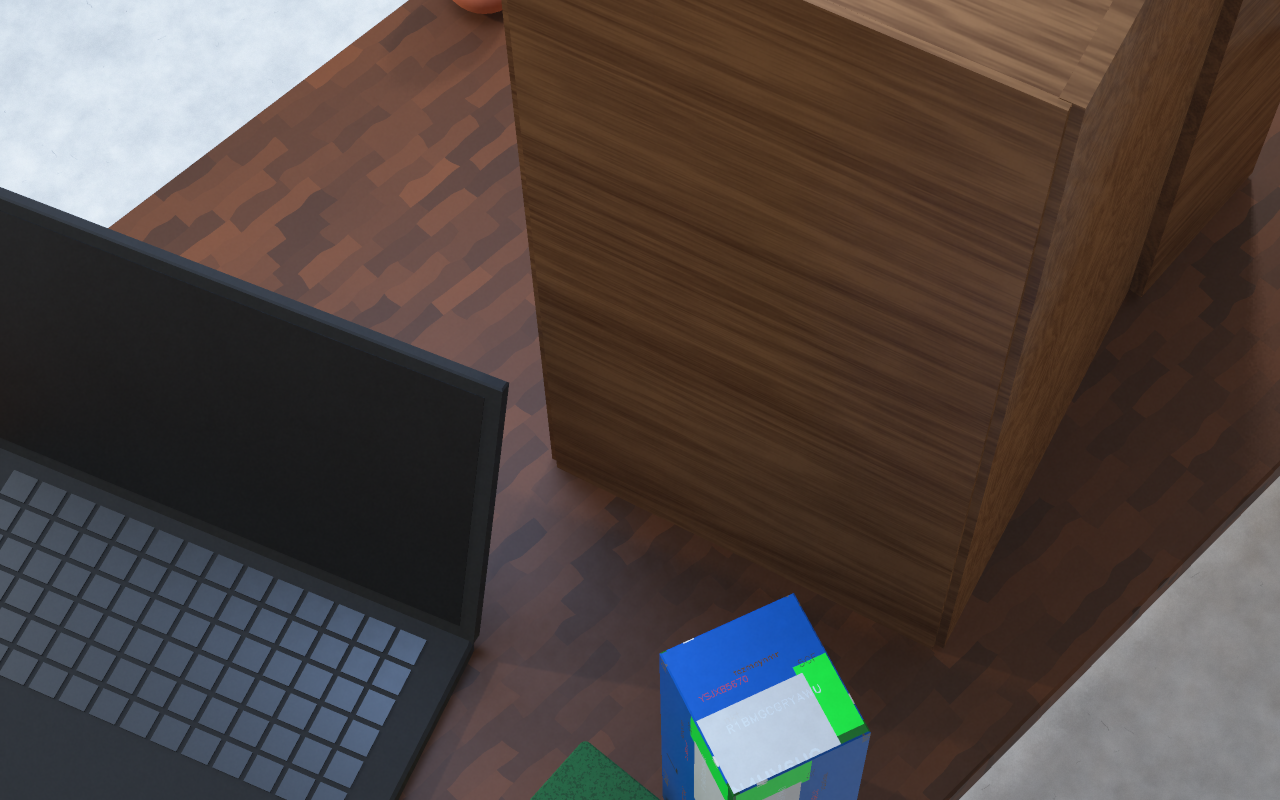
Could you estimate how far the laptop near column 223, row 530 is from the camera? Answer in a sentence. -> The estimated depth of the laptop near column 223, row 530 from the camera is 1.290 m.
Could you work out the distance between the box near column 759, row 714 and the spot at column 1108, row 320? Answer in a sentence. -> As the crow flies, the box near column 759, row 714 to the spot at column 1108, row 320 is 0.414 m.
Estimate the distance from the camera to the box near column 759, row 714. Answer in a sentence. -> In this image, the depth of the box near column 759, row 714 is roughly 1.036 m.
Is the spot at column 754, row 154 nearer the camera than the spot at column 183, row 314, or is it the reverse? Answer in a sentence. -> Of the spot at column 754, row 154 and the spot at column 183, row 314, the shallower in depth is the spot at column 754, row 154.
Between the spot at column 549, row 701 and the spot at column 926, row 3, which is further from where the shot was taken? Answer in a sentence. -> Of the spot at column 926, row 3 and the spot at column 549, row 701, the more distant from the viewpoint is the spot at column 549, row 701.
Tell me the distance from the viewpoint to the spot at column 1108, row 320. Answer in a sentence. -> The camera sees the spot at column 1108, row 320 at a depth of 1.334 m.
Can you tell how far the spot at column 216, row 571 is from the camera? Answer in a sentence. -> The depth of the spot at column 216, row 571 is 1.285 m.
